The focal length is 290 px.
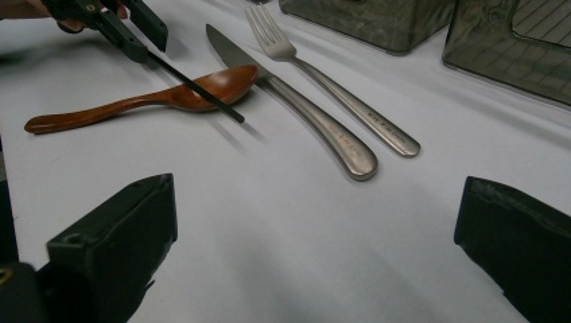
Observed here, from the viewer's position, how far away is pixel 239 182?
164mm

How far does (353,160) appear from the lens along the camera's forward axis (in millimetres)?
159

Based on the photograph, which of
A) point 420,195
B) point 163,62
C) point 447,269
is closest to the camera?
point 447,269

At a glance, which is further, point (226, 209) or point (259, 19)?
point (259, 19)

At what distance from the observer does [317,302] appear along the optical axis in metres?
0.118

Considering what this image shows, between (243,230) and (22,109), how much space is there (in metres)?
0.248

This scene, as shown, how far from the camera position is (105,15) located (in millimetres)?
226

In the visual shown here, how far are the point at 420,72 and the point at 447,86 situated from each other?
22mm

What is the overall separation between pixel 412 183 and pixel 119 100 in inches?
9.03

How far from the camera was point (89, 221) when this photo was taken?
0.056 m

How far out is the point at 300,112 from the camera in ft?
0.629

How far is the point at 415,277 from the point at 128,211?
0.110 m

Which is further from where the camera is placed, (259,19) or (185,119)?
(259,19)

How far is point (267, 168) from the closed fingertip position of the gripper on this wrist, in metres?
0.058

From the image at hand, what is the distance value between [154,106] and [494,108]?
23.1 centimetres

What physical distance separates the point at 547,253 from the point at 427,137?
108 millimetres

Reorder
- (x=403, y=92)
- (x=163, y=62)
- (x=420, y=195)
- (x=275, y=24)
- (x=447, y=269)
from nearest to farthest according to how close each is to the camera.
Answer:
(x=447, y=269), (x=420, y=195), (x=403, y=92), (x=163, y=62), (x=275, y=24)

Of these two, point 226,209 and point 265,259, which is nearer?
point 265,259

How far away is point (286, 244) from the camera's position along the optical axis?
5.37 inches

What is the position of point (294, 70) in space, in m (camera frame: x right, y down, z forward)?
(0.007, -0.070, 0.226)

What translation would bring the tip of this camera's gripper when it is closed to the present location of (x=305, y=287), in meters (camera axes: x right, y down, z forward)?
(0.000, 0.046, 0.010)

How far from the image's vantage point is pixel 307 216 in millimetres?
144

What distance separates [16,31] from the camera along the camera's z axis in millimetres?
380

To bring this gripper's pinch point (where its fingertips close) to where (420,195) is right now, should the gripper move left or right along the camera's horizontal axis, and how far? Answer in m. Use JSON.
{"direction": "right", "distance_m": 0.057}

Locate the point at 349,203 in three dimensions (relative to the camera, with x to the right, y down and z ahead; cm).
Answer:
(3.2, 2.1, 14.5)

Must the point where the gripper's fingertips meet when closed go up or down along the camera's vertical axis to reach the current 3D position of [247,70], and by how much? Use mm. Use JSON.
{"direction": "up", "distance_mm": 70}

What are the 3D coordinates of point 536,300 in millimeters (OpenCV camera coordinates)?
(57, 32, 66)
